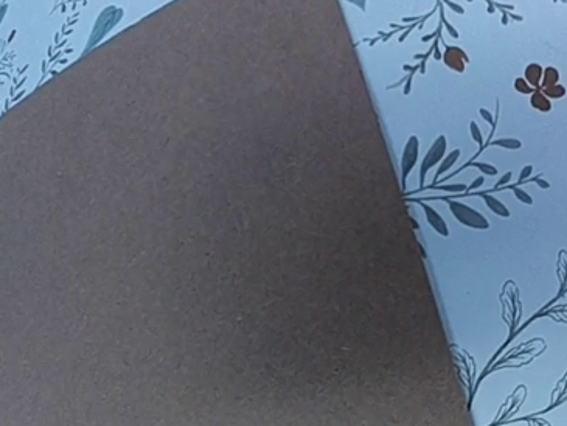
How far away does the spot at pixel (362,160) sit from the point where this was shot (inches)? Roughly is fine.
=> 7 inches
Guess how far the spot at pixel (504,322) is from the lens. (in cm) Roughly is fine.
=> 15 centimetres
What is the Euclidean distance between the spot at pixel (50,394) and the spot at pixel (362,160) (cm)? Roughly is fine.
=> 17 centimetres
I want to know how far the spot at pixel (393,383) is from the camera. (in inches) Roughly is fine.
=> 6 inches
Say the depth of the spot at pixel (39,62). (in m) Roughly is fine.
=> 0.27 metres
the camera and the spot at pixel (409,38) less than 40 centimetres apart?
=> Yep
